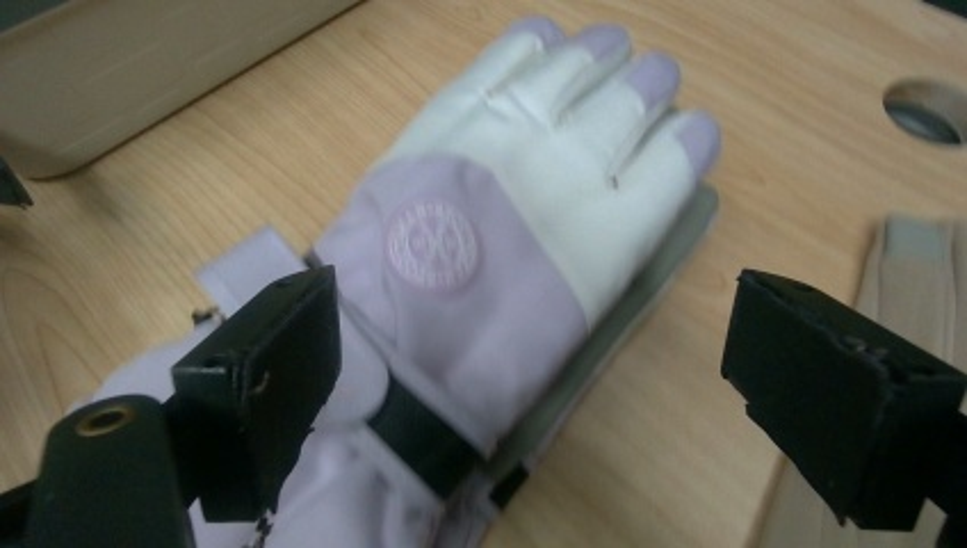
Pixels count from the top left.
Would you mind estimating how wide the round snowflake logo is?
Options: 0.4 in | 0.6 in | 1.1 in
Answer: 1.1 in
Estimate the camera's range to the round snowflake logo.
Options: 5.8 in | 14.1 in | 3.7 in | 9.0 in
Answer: 5.8 in
